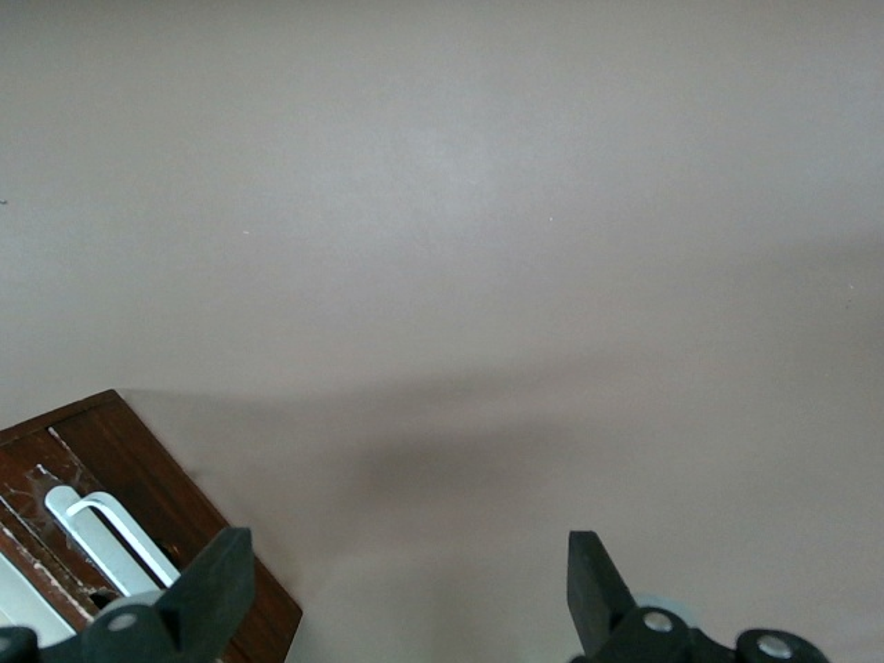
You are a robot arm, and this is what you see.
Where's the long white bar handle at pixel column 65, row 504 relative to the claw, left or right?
left

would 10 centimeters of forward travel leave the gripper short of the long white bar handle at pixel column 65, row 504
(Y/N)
Y

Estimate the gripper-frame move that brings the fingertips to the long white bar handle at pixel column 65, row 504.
31.2 centimeters left, then 13.7 centimeters down, then 27.6 centimeters forward

